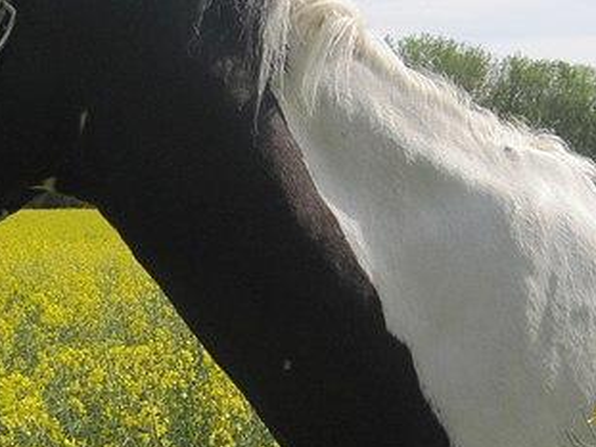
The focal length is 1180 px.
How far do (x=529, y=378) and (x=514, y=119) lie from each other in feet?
2.44

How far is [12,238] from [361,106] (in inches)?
730

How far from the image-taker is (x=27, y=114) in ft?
7.36

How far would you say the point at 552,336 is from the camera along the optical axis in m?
2.19

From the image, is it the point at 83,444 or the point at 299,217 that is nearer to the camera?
the point at 299,217

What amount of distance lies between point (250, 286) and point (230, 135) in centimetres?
28

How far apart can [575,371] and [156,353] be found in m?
4.02

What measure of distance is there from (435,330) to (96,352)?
4298mm

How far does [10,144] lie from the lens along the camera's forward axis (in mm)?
2263

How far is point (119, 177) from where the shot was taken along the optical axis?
88.5 inches

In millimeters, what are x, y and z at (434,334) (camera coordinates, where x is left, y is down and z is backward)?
(-250, 204, -2160)

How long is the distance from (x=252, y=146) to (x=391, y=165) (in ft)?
0.93

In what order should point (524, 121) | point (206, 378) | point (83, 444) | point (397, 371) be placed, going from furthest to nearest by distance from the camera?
point (206, 378) > point (83, 444) > point (524, 121) > point (397, 371)

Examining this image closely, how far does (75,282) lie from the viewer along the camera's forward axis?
36.4 ft

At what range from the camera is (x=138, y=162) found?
222cm

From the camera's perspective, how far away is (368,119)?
225 cm

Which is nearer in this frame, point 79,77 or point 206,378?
point 79,77

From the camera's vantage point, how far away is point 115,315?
9.09 meters

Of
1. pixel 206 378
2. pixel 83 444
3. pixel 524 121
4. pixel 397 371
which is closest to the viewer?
pixel 397 371

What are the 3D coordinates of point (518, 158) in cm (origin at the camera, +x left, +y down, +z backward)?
(-46, -14, -245)

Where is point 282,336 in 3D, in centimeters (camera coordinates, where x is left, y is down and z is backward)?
(3, 21, -216)

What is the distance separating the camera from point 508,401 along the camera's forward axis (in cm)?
213
